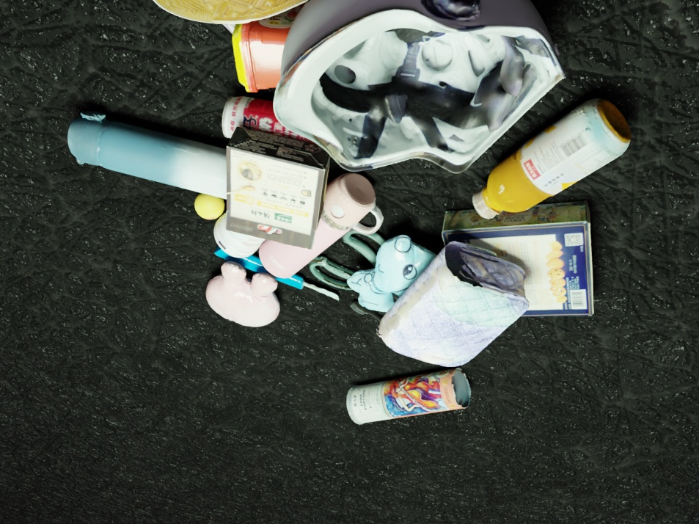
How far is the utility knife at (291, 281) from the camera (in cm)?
103.2
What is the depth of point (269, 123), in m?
0.767
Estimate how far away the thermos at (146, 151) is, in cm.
86.0
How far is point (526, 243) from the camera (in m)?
0.877
